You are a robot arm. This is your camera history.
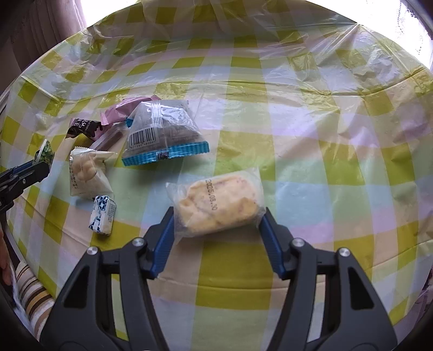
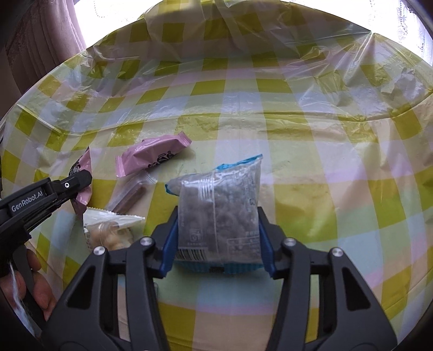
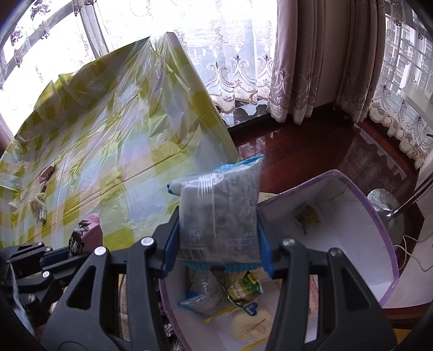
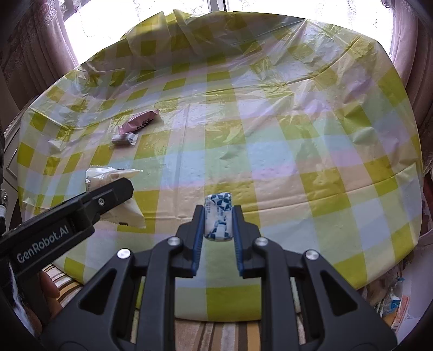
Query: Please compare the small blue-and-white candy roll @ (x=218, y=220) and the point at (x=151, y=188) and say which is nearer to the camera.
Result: the small blue-and-white candy roll @ (x=218, y=220)
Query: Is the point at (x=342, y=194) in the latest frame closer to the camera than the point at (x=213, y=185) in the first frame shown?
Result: no
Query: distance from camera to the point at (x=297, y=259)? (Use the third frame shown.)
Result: about 2.4 inches
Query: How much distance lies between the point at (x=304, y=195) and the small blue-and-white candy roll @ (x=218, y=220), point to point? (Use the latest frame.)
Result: about 4.3 inches
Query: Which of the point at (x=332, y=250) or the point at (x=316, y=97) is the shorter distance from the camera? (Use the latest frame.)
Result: the point at (x=332, y=250)
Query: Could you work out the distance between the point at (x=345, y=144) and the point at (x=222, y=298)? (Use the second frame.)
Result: about 8.0 inches
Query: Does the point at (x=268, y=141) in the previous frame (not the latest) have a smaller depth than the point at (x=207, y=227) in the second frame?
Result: no
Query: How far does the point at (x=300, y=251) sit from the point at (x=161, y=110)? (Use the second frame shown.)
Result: about 10.1 inches
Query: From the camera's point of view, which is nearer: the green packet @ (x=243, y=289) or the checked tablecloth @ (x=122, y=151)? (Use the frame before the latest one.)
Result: the green packet
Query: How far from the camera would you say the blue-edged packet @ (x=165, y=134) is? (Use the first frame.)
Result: about 5.4 inches
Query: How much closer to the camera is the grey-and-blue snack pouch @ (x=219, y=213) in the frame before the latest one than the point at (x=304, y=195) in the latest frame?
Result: 2.7 inches
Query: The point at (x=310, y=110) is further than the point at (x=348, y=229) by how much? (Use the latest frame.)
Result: about 4.4 inches
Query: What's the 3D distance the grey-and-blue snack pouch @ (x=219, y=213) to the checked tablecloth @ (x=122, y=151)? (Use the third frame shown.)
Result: about 10.4 inches
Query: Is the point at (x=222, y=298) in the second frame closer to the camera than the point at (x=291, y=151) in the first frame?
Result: yes
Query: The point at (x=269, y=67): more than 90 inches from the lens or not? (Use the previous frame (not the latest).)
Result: no
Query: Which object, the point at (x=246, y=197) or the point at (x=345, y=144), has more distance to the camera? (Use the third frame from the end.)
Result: the point at (x=345, y=144)
